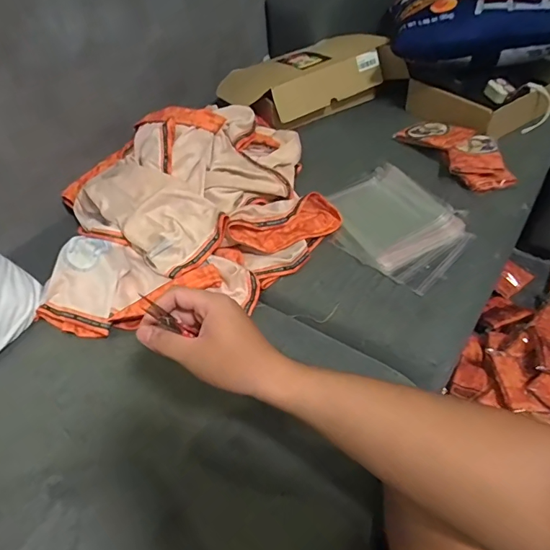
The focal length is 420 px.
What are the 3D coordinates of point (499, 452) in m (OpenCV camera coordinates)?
(0.171, 0.136, 0.318)

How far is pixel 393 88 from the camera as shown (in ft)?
3.159

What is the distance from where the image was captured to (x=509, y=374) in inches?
30.34

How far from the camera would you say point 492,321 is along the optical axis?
3.104 ft

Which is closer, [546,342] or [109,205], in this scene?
[109,205]

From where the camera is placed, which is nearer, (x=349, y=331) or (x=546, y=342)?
(x=349, y=331)

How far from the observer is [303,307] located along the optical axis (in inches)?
24.70

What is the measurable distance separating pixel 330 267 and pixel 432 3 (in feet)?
2.043

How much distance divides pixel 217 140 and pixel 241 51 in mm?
513

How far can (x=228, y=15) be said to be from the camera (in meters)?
1.049

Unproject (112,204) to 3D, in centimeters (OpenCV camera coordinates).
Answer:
(-26.8, -11.7, 70.7)

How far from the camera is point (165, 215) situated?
2.207 feet

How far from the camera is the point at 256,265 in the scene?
66.7 centimetres

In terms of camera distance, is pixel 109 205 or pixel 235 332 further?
pixel 109 205

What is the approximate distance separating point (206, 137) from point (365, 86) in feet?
1.412

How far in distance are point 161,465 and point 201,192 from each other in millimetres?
415

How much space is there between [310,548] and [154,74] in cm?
86.3

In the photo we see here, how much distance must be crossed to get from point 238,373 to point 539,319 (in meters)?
0.789

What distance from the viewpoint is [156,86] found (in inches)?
34.61

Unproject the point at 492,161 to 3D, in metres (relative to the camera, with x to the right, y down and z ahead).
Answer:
(0.373, -0.195, 0.724)

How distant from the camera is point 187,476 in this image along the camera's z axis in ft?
1.496

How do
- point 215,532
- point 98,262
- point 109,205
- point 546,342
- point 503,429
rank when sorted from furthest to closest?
1. point 546,342
2. point 109,205
3. point 98,262
4. point 215,532
5. point 503,429

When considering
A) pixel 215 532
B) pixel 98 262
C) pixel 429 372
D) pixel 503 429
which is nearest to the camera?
pixel 503 429
